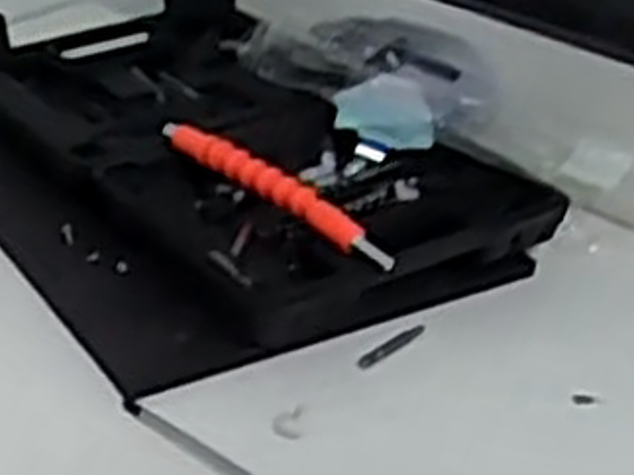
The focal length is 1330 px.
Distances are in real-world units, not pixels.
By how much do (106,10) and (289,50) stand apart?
0.852 ft

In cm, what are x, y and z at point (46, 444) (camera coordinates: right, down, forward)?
(-12.5, 9.6, 60.2)

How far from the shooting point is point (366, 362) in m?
0.663

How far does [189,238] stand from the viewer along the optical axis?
69.3cm

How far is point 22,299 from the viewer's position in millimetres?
679

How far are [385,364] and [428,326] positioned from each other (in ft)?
0.125

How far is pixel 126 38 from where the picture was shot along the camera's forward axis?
35.29 inches

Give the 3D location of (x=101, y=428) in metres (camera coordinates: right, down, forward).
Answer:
(-0.100, 0.089, 0.605)

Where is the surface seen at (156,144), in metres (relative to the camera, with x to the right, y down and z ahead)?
(-0.092, -0.053, 0.753)

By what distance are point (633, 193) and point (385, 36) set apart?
0.170m

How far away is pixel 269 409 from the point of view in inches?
24.93

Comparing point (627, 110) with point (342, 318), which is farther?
point (627, 110)

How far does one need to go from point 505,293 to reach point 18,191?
0.899 feet

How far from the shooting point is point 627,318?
0.747 metres

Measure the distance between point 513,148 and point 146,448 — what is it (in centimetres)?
30.1

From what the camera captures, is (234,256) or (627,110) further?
(627,110)

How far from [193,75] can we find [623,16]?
0.929ft

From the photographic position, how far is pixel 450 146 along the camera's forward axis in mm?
785

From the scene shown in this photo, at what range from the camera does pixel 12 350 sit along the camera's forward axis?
2.115ft

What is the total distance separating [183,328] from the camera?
2.123ft
